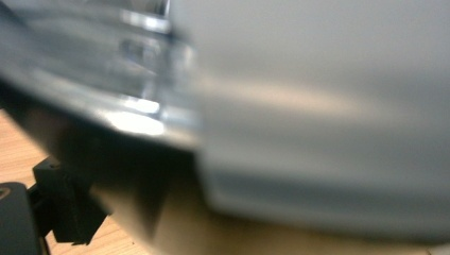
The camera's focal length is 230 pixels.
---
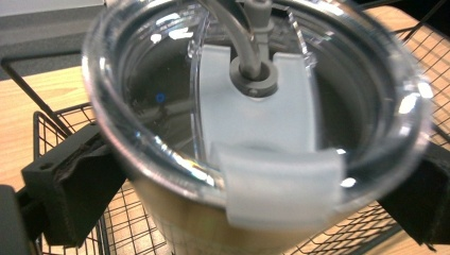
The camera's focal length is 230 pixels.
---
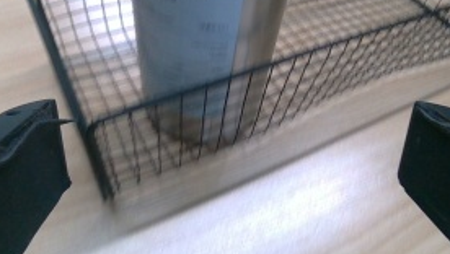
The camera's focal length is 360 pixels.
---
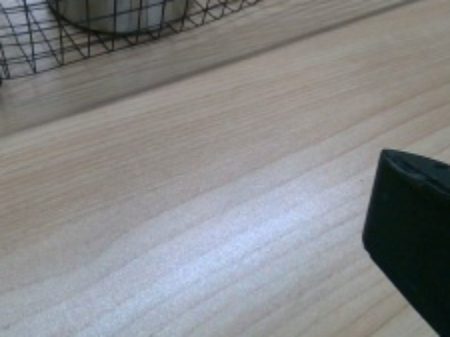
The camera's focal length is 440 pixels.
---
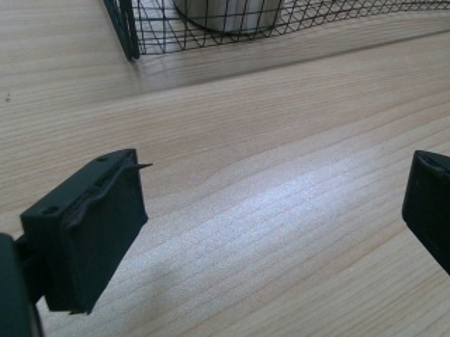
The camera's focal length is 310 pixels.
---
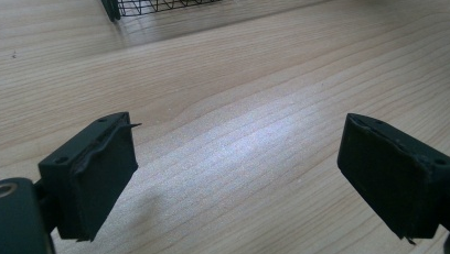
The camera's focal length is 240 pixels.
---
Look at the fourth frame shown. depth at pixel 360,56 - 25.2 cm.
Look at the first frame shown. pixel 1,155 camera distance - 30.9 cm.
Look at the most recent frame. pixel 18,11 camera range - 17.8 cm.
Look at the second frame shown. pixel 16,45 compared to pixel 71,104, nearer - Pixel 71,104.
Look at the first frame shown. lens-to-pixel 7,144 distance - 32.1 cm.
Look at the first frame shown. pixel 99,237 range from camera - 24.2 cm.
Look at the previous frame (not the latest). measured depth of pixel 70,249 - 6.9 cm.
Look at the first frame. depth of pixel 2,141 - 32.5 cm.
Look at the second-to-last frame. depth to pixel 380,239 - 15.6 cm.
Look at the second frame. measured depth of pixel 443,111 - 28.5 cm.
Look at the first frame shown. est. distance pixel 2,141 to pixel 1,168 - 5.2 cm.
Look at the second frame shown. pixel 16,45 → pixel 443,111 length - 171.5 cm.
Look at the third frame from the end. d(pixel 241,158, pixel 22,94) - 10.5 cm.
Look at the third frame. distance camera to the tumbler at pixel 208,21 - 16.6 cm.
